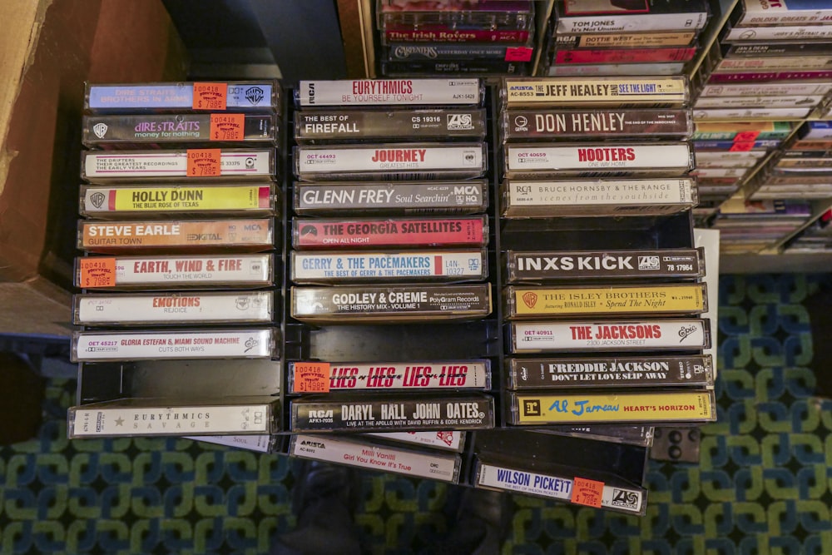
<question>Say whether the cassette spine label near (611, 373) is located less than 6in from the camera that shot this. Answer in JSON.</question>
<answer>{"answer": false}</answer>
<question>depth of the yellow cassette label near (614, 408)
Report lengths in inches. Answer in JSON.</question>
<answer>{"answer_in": 13.7}</answer>
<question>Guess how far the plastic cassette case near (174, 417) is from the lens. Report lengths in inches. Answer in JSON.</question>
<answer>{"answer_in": 13.5}</answer>
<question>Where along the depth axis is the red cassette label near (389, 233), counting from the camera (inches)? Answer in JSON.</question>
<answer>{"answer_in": 14.0}</answer>
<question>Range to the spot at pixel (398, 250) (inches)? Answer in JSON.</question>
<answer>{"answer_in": 14.0}</answer>
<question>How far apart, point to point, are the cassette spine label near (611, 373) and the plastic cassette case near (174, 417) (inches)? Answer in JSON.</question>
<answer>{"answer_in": 8.9}</answer>
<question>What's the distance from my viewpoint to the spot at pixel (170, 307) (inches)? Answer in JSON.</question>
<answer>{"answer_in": 13.9}</answer>
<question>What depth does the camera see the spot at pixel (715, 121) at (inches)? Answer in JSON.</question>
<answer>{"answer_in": 17.4}</answer>
